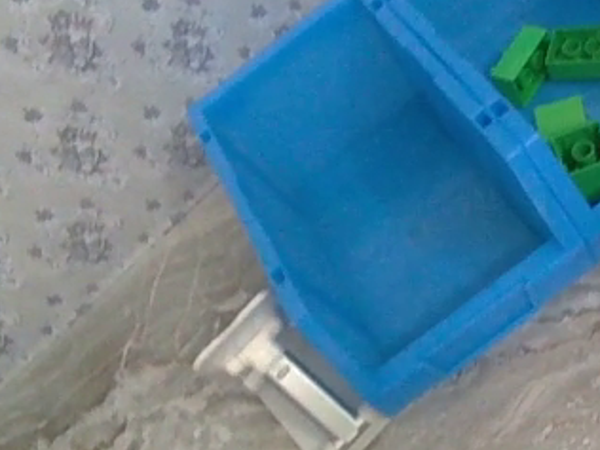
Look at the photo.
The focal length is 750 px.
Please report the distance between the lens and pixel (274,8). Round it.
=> It's about 0.61 m away.
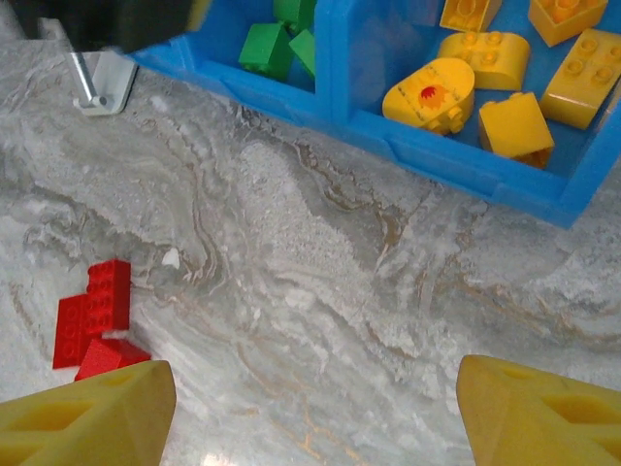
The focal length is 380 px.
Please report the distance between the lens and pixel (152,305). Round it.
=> It's about 0.34 m away.
